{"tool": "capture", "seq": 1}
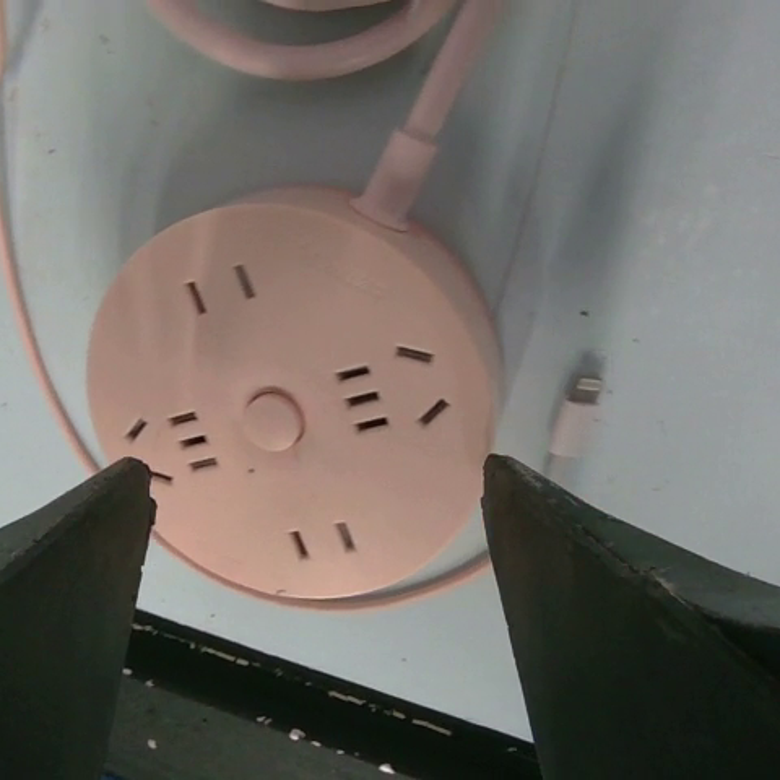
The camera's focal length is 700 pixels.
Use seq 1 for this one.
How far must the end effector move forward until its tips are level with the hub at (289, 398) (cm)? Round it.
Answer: 2 cm
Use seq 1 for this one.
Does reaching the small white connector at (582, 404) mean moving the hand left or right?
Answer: right
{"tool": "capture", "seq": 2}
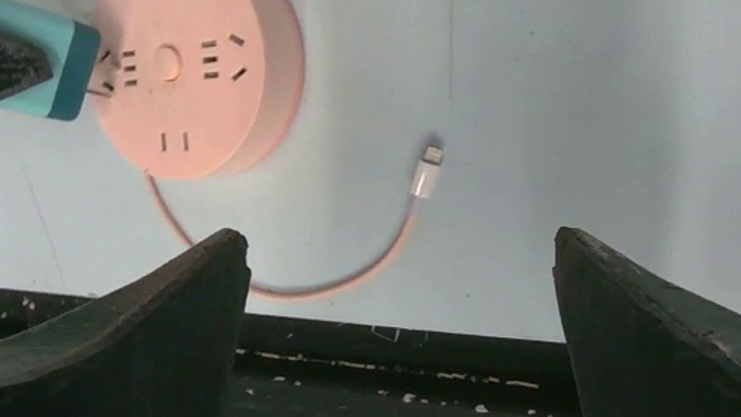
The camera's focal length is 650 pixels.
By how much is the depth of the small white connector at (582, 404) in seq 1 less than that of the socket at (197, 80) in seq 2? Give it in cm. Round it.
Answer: 10 cm
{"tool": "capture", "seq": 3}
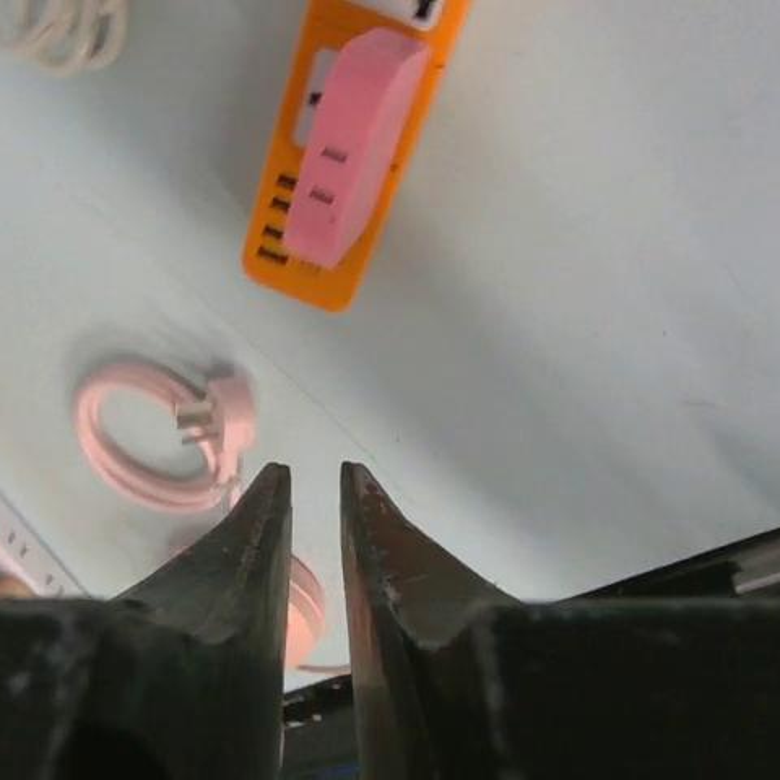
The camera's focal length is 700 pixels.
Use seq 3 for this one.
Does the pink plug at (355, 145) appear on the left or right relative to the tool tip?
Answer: right
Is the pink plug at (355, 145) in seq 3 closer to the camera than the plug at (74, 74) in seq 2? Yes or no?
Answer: yes
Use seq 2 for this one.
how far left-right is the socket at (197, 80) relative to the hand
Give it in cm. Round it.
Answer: 9 cm to the left
